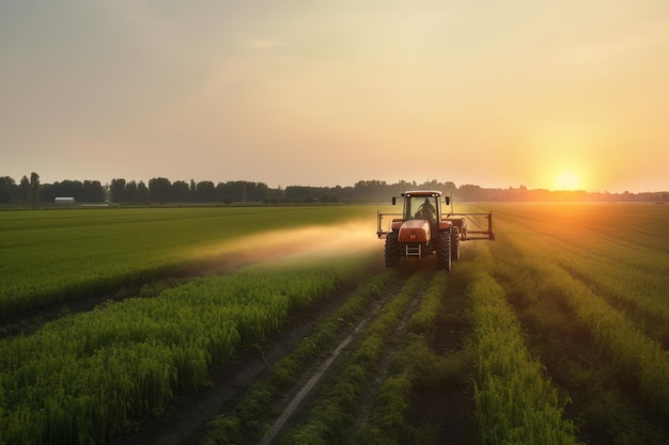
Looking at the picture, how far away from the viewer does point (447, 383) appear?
27.6 feet

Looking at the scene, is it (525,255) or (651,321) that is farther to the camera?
(525,255)

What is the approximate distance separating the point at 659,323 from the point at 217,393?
9960mm

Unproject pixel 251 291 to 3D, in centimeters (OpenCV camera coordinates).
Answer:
(-226, 189, 1361)

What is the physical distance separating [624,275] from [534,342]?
383 inches

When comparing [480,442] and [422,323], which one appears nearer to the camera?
[480,442]

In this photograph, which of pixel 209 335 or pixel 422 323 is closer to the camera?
pixel 209 335

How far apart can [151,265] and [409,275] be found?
1075 cm

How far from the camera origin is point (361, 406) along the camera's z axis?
755 centimetres

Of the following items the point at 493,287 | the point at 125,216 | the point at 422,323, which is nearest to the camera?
the point at 422,323

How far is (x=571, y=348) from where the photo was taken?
10156 mm

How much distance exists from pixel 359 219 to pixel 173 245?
33.2m

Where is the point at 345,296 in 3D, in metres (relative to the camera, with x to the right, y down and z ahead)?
(0.37, 2.41, 16.30)

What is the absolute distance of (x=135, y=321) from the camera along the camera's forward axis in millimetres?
10383

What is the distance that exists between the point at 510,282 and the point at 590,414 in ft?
36.3

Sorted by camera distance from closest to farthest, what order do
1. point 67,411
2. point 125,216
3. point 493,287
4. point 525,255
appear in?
point 67,411
point 493,287
point 525,255
point 125,216

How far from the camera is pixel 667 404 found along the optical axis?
23.2 feet

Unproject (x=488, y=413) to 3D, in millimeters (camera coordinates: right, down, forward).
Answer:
(2054, 2545, 6637)

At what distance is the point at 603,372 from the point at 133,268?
1697 cm

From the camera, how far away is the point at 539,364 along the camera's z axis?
8445mm

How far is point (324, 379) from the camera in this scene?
8.70 metres

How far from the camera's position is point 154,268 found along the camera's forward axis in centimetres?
2033

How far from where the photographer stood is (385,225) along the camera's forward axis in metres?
45.3
